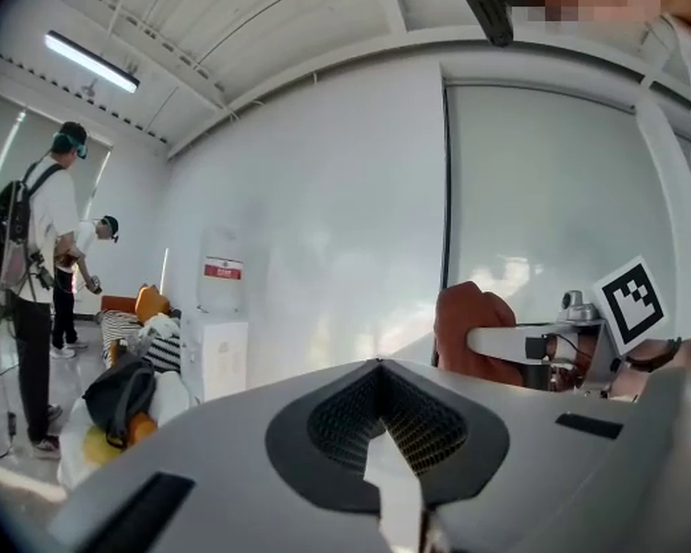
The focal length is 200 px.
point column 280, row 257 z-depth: 45.4 inches.
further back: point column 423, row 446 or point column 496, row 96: Point column 496, row 96.
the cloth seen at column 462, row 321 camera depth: 7.6 inches.
